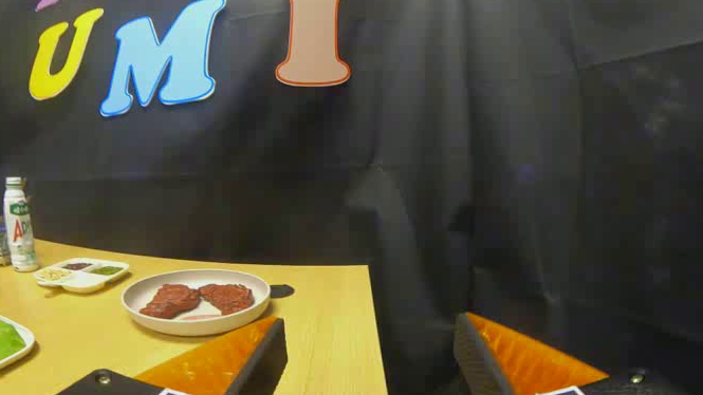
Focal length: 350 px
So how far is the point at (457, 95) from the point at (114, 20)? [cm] approximately 84.5 centimeters
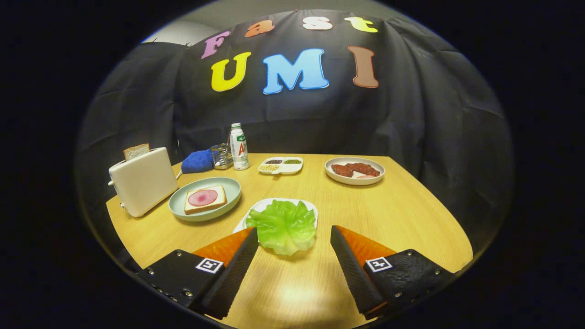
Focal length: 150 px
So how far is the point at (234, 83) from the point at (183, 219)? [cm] approximately 82.7 centimeters
